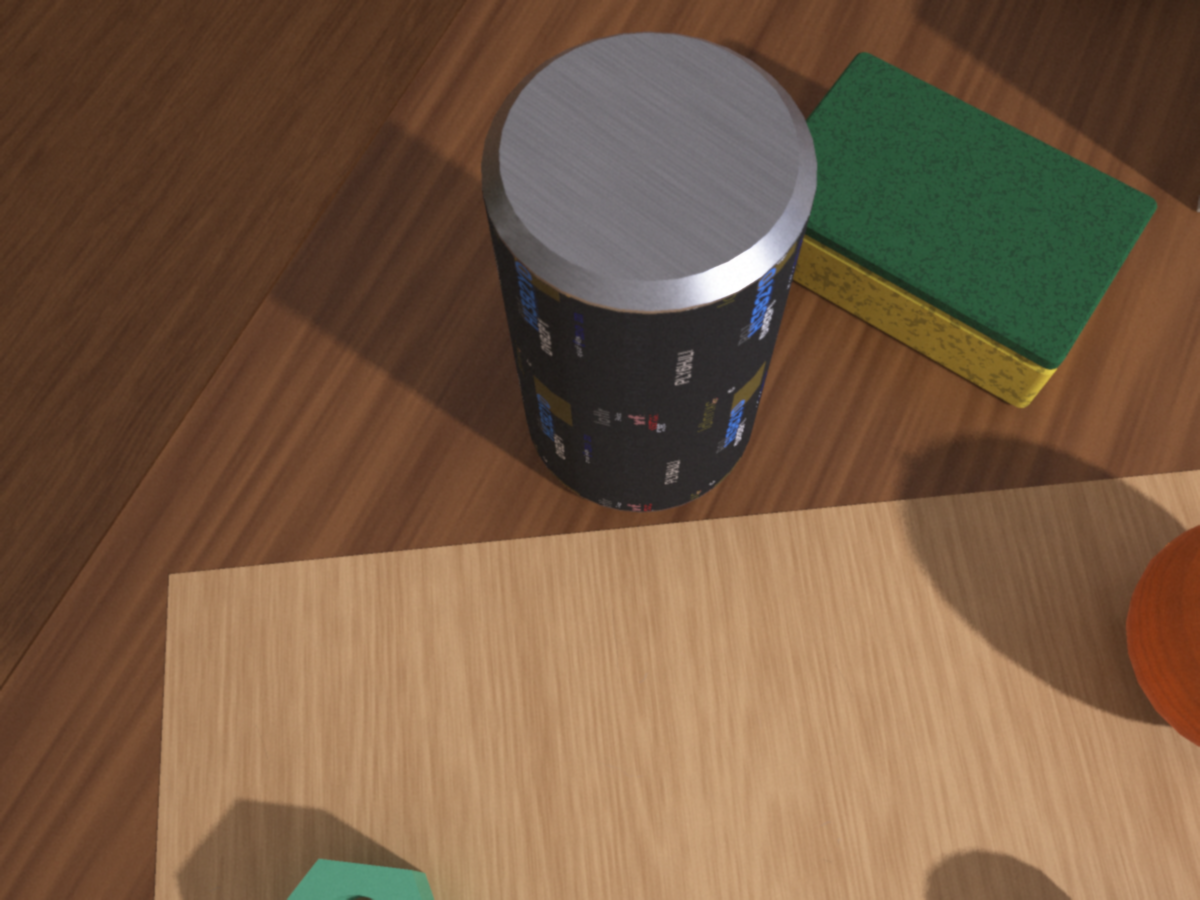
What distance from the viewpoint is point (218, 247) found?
1.397 m

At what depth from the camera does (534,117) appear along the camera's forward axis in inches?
8.80

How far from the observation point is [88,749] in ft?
0.981

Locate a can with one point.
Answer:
(645, 257)

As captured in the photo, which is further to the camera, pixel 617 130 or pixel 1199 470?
pixel 1199 470

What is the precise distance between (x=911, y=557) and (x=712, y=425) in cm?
8.2

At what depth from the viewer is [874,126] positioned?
0.331 meters

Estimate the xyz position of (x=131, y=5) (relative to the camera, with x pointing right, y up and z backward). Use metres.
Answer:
(-0.636, 0.603, -1.545)

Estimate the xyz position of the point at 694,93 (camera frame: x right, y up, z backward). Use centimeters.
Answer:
(1.9, 7.0, -22.5)

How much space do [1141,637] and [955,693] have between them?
0.160 feet

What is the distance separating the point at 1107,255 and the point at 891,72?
83 millimetres

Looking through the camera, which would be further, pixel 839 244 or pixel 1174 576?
pixel 839 244

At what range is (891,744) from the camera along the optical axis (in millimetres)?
295

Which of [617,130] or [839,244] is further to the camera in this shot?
[839,244]

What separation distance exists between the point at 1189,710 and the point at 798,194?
0.155 m

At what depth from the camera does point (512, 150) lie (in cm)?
22.1

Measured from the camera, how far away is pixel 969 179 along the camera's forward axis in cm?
32.4

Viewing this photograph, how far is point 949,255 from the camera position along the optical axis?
31.4 centimetres
